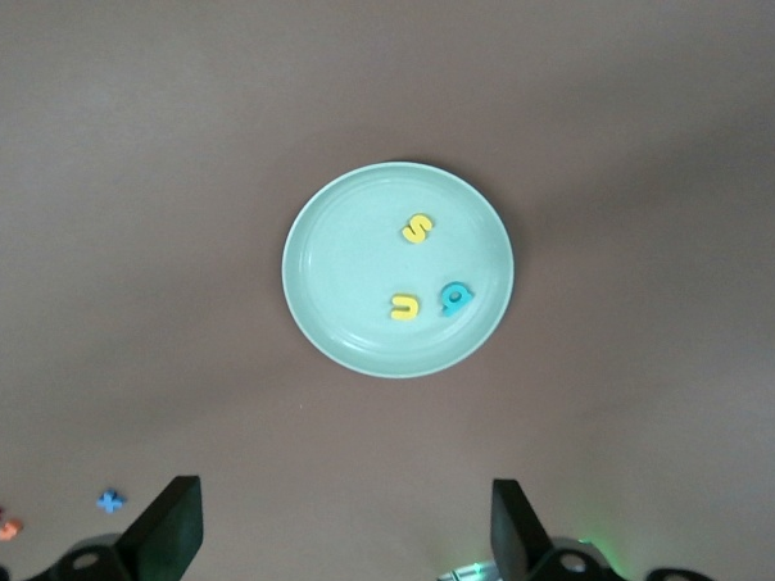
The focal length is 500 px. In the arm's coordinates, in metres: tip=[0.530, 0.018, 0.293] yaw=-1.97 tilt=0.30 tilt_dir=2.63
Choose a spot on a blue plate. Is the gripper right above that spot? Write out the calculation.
Blue plate: pixel (350, 259)
Where the gripper would land: (379, 240)
Gap right in the picture ≈ -0.025 m
Gap up in the picture ≈ -0.017 m
Picture right, in the arm's axes = (cos(yaw), sin(yaw)) = (cos(-1.97), sin(-1.97)) = (-0.389, -0.921)
Picture up, in the arm's axes = (-sin(yaw), cos(yaw)) = (0.921, -0.389)
Move = gap right * picture right + gap up * picture up = -0.025 * (-0.389, -0.921) + (-0.017) * (0.921, -0.389) = (-0.006, 0.030) m
New position = tip + move = (0.530, 0.018) + (-0.006, 0.030) = (0.524, 0.048) m
Distance to move = sqrt((-0.006)^2 + 0.030^2) = 0.031 m
Lined up (within 0.02 m)? 0.031 >= 0.02, so no
